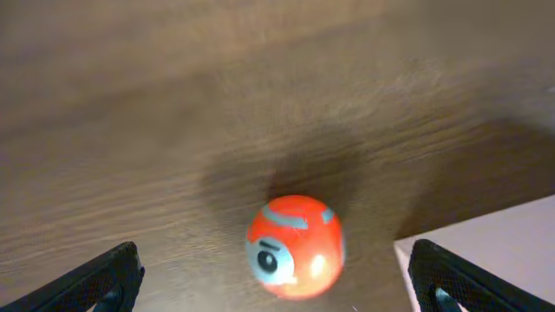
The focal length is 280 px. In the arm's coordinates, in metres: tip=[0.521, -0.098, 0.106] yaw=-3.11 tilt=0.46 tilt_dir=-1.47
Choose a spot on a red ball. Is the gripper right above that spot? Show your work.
Red ball: pixel (296, 239)
Where the gripper would land: (281, 215)
Offset right in the image ≈ 0.008 m
Offset up in the image ≈ -0.012 m
Image right, in the arm's axes = (cos(yaw), sin(yaw)) = (cos(-3.11), sin(-3.11)) = (-1.000, -0.032)
Image up, in the arm's axes = (-sin(yaw), cos(yaw)) = (0.032, -1.000)
Move = offset right × image right + offset up × image up = 0.008 × (-1.000, -0.032) + (-0.012) × (0.032, -1.000) = (-0.008, 0.012) m
Target = tip + move = (0.521, -0.098) + (-0.008, 0.012) = (0.513, -0.086) m
Distance to move = √((-0.008)² + 0.012²) = 0.014 m
Lined up (within 0.02 m)? 0.014 < 0.02, so yes
